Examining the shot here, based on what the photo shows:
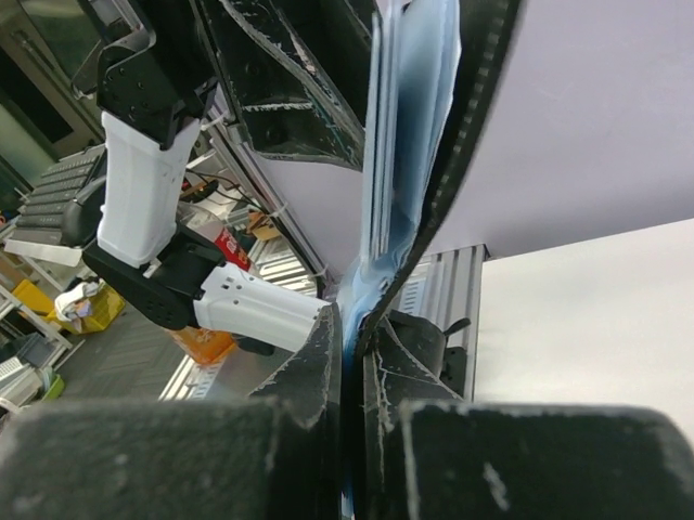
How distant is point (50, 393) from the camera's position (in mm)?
2870

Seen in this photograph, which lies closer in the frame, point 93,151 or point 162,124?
point 162,124

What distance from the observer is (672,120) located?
1.816 ft

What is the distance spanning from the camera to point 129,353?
2853mm

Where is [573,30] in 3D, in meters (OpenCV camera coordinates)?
(0.257, -0.260, 0.522)

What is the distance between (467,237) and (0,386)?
2.990 metres

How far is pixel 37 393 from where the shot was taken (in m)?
2.841

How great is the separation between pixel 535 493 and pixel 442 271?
72.9cm

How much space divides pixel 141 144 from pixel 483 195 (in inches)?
19.37

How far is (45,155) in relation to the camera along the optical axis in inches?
201.71

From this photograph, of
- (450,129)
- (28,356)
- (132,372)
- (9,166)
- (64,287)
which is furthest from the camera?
(9,166)

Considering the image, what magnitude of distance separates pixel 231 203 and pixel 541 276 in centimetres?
91.7

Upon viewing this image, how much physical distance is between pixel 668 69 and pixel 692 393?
358 millimetres

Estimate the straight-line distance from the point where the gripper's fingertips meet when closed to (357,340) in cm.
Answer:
4.2

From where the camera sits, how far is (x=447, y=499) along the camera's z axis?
3.0 centimetres

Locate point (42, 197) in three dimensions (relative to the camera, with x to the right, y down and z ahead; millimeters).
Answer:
(-487, -100, 760)

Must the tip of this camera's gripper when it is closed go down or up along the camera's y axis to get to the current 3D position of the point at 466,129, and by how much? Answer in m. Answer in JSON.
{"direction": "up", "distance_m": 0.044}

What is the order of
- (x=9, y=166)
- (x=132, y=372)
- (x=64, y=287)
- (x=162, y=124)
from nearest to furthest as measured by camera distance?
1. (x=162, y=124)
2. (x=132, y=372)
3. (x=64, y=287)
4. (x=9, y=166)

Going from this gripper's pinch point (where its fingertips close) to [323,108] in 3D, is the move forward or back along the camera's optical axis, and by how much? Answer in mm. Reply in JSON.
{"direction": "forward", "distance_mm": 37}

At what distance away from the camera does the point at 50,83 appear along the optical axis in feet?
16.070

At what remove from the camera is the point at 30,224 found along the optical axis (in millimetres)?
753

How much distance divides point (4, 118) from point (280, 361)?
18.469ft

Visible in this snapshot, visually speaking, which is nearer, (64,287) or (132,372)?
(132,372)

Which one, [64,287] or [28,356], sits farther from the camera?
[64,287]

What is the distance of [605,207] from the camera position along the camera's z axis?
649mm

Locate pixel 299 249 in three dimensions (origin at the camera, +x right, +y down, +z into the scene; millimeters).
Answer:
(-82, -18, 827)

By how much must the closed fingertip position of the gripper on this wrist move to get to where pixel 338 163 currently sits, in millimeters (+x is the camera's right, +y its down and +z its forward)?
(-6, -58, 46)
